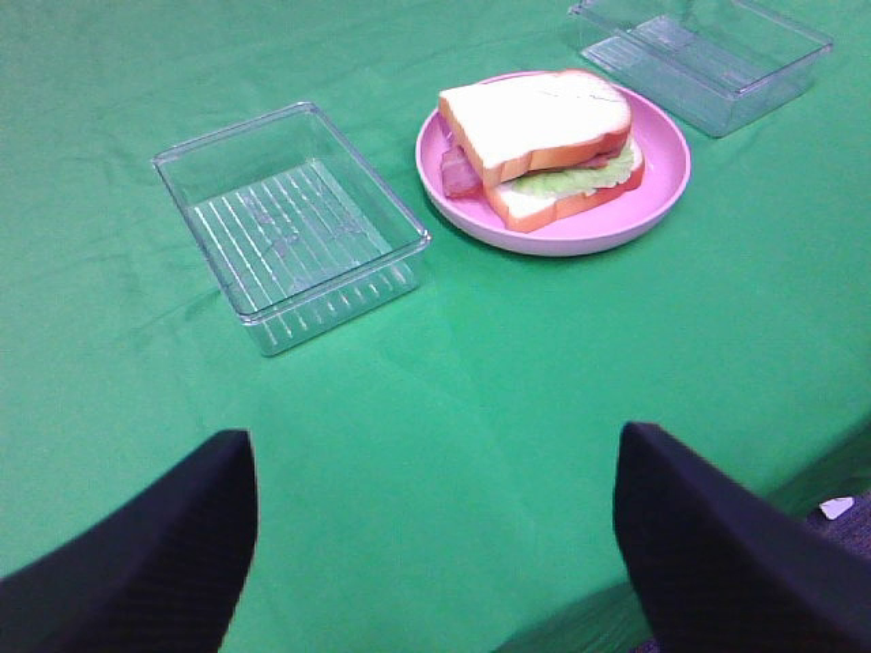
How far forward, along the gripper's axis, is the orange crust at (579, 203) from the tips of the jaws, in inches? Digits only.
15.5

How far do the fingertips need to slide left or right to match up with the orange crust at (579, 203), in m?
right by 0.116

